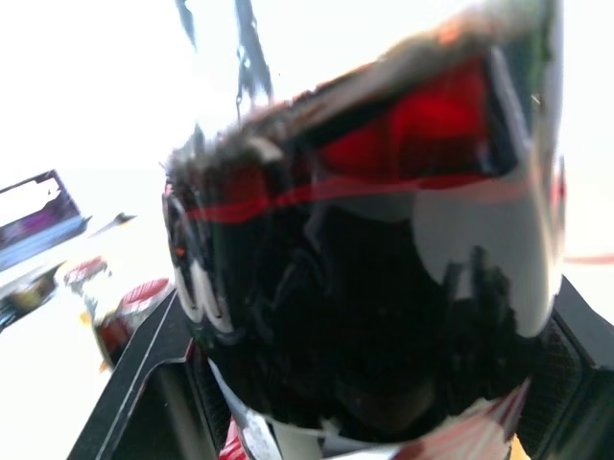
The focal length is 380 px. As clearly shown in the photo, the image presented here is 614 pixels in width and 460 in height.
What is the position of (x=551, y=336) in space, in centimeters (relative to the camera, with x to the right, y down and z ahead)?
(4.1, 1.8, 6.3)

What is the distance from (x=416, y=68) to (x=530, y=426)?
0.203 feet

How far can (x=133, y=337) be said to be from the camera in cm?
6.5

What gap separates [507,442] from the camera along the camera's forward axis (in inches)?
2.70

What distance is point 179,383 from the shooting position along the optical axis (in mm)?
60

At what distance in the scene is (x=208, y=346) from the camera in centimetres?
6.2

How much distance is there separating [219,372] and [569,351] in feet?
0.182

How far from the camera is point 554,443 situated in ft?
0.198

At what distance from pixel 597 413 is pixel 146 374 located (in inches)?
2.66

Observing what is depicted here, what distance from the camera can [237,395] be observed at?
0.063m

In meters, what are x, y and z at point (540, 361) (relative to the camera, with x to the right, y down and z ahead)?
(0.040, 0.022, 0.062)

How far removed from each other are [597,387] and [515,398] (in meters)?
0.012

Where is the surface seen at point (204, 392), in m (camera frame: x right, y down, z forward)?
(-0.016, 0.027, 0.063)

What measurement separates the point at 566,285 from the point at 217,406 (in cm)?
6.6

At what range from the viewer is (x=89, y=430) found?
5.3 cm

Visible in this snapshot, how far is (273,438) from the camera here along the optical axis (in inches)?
2.52

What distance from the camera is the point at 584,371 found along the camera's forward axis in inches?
2.18
